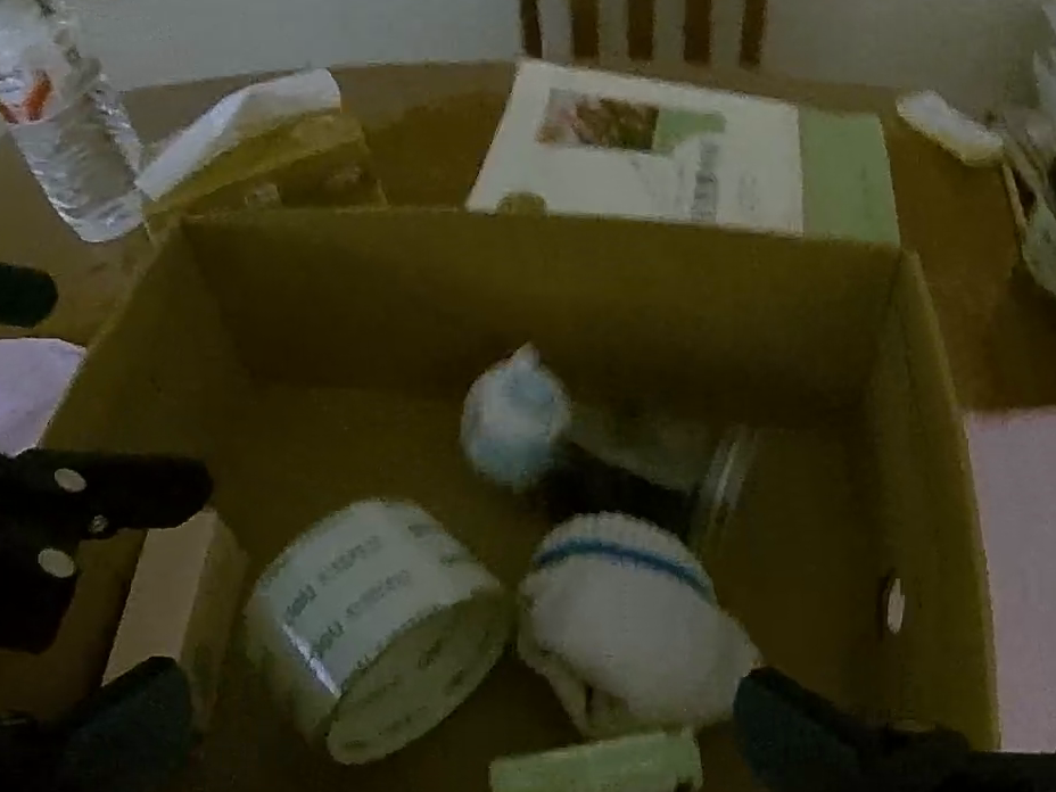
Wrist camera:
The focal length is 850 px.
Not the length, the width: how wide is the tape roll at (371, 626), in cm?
7.4 cm
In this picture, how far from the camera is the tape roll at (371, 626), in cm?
23.4 cm
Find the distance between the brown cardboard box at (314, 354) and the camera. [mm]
371 mm
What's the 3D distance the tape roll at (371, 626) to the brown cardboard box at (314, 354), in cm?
17.2 cm
